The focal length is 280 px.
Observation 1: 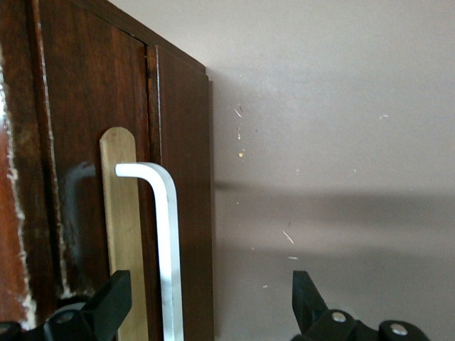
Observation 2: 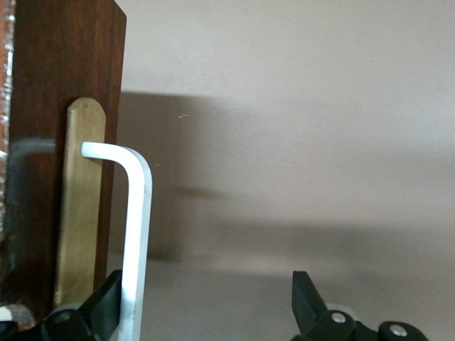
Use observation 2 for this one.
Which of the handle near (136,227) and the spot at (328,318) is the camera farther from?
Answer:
Probably the handle near (136,227).
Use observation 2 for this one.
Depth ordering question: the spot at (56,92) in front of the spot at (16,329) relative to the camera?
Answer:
No.
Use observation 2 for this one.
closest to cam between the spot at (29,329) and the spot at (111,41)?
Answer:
It looks like the spot at (29,329) is nearer.
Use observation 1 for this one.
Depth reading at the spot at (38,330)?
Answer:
It's about 0.106m away.
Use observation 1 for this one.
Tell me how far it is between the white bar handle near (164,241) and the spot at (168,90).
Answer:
That's roughly 0.113m.
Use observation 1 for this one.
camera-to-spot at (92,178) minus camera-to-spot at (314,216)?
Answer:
Just about -0.140m.
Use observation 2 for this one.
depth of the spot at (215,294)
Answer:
Around 0.282m.
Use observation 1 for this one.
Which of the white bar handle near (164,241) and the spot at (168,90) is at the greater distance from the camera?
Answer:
The spot at (168,90) is the farther one.
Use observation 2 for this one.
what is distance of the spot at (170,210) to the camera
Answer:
0.282m or so.
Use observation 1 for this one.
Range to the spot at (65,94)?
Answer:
About 0.125m from the camera.
